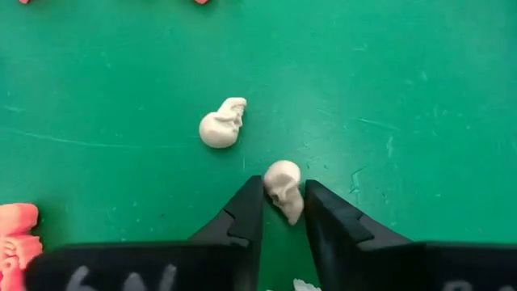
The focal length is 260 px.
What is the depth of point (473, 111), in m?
0.116
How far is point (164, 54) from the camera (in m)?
0.124
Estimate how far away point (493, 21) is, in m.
0.127
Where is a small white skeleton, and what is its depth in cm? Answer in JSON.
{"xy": [221, 122], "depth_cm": 10.9}
